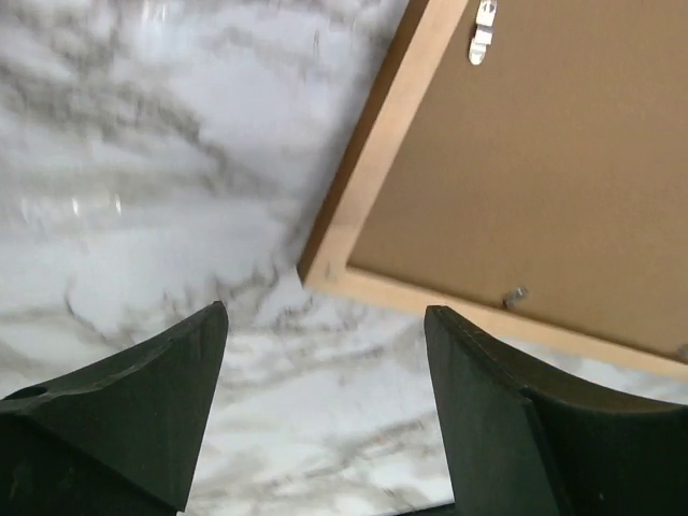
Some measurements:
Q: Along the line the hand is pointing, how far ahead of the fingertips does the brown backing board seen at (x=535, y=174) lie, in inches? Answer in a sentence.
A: Depth-wise, along the approach, the brown backing board lies in front of the fingers by 3.4 inches.
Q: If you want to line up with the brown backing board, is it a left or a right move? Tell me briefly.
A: The brown backing board lies to the gripper's right.
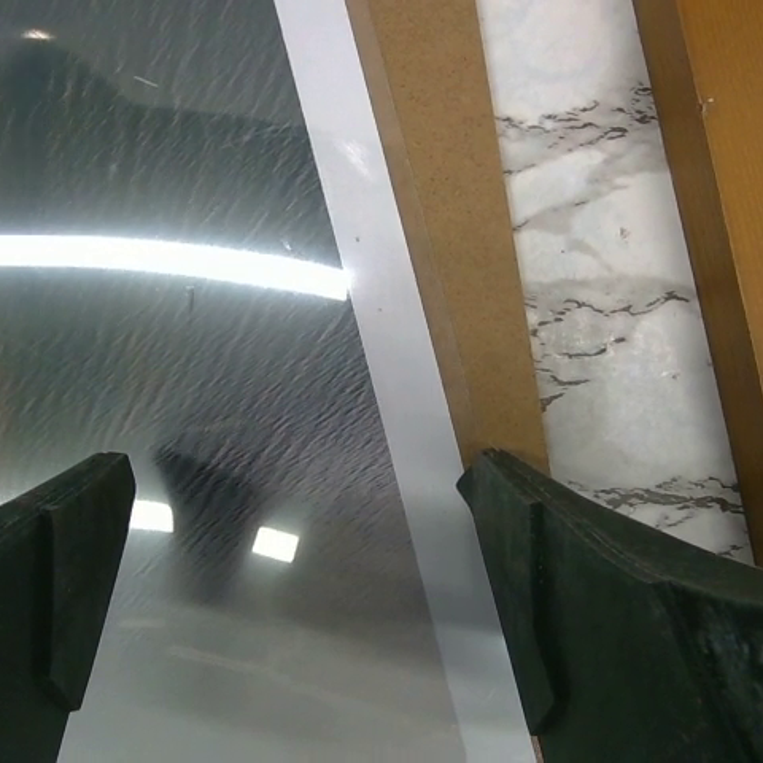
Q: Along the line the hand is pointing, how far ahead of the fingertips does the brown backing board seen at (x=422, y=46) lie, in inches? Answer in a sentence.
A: Depth-wise, along the approach, the brown backing board seen at (x=422, y=46) lies in front of the fingers by 3.0 inches.
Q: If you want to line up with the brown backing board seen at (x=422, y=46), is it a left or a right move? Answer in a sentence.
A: The brown backing board seen at (x=422, y=46) lies to the gripper's right.
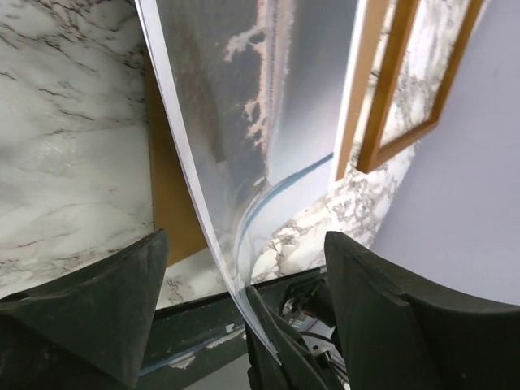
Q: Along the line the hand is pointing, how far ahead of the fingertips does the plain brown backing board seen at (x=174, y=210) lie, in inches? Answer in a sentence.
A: Depth-wise, along the approach, the plain brown backing board seen at (x=174, y=210) lies in front of the fingers by 2.9 inches.
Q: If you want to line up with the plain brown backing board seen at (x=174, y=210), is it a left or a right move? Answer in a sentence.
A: The plain brown backing board seen at (x=174, y=210) lies to the gripper's left.
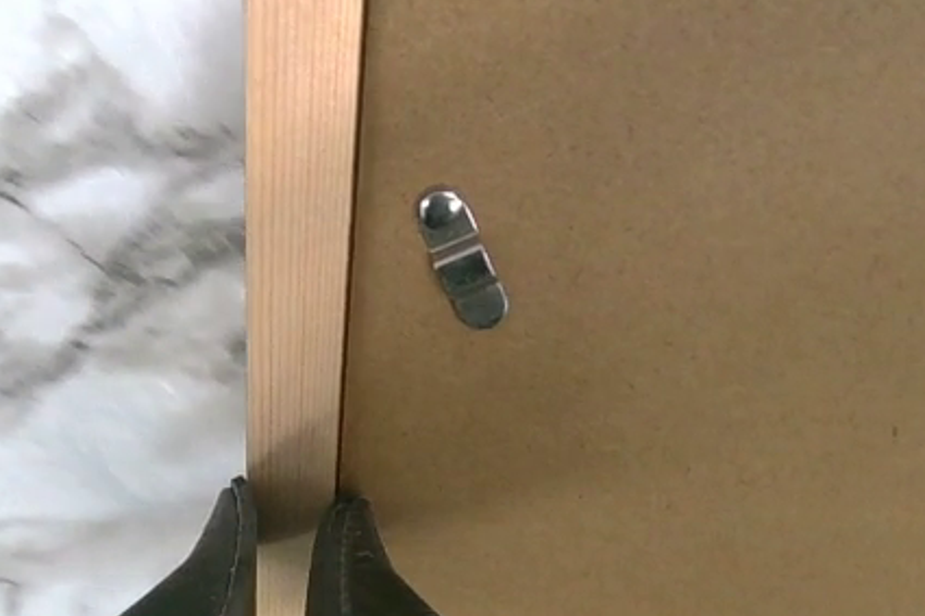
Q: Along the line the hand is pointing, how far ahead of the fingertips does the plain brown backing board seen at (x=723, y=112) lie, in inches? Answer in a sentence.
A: Depth-wise, along the approach, the plain brown backing board seen at (x=723, y=112) lies in front of the fingers by 1.0 inches.
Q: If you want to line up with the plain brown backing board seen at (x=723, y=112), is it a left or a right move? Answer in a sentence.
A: The plain brown backing board seen at (x=723, y=112) lies to the gripper's right.
